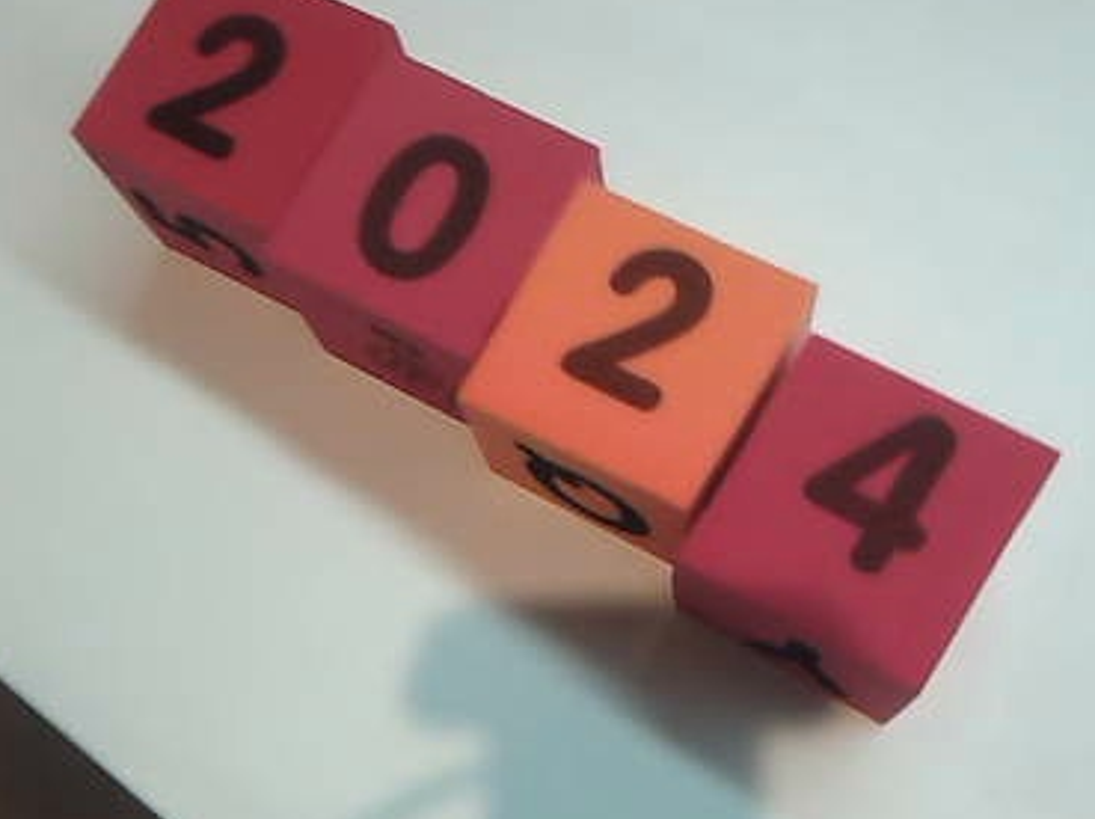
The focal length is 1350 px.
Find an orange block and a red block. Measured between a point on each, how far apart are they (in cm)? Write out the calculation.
Orange block: at (624, 369), depth ≈ 25.6 cm
Red block: at (867, 502), depth ≈ 24.4 cm
Gap across the image ≈ 5.0 cm
Depth gap = 25.6 - 24.4 = 1.2 cm
Total distance = √(gap across the image² + depth gap²) = √(5.0² + 1.2²) = 5.1 cm
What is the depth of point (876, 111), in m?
0.314
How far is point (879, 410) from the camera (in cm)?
24.8
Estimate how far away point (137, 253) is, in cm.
33.2
